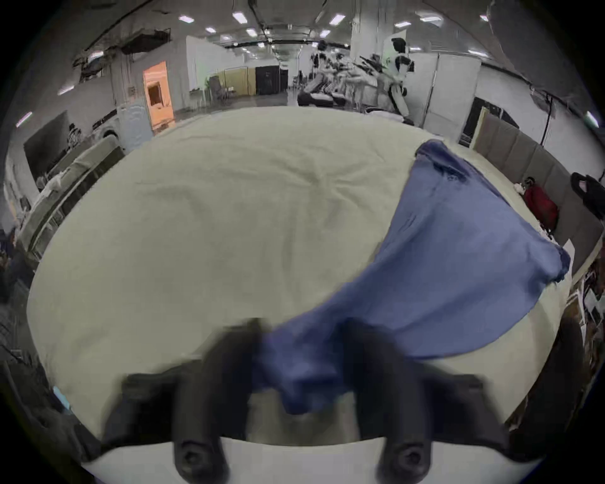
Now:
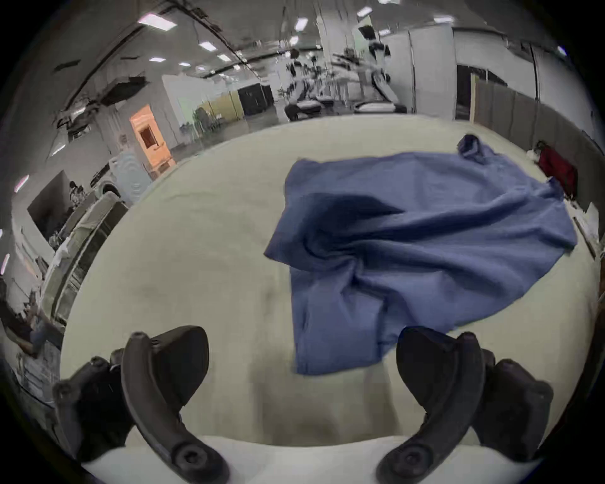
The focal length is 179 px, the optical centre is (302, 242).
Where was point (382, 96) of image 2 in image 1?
[394, 107]
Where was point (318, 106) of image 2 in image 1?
[330, 101]
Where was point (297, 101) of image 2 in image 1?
[311, 92]
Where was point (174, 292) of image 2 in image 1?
[203, 191]
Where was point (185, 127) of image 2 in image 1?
[194, 92]
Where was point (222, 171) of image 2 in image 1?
[246, 126]
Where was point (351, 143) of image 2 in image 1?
[360, 131]
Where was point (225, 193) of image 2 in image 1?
[252, 139]
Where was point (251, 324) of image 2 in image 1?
[282, 208]
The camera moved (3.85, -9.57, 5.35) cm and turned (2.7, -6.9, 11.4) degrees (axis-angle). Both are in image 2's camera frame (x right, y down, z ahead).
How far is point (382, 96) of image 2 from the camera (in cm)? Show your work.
Match in image 1: (394, 107)
Lens distortion: too large to triangulate
Estimated depth ≈ 174.9 cm
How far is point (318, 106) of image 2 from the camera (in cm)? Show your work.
Match in image 1: (330, 101)
Lens distortion: too large to triangulate
Estimated depth ≈ 276.7 cm
